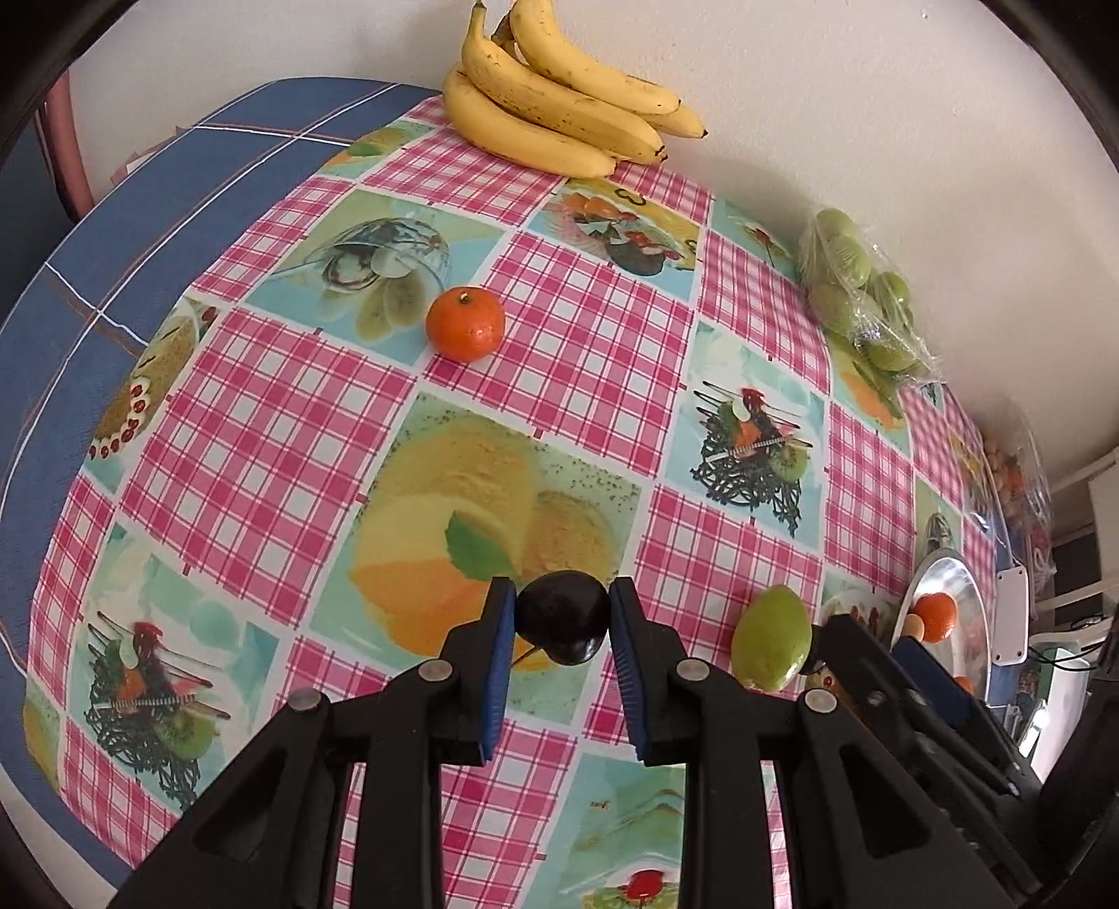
camera-to-small dark glossy plum at (559,616) distance: 11 centimeters.
depth reading for the desk at (559,335): 22 centimeters.
dist the small dark glossy plum at (559,616) to the desk at (559,335): 16 centimeters.
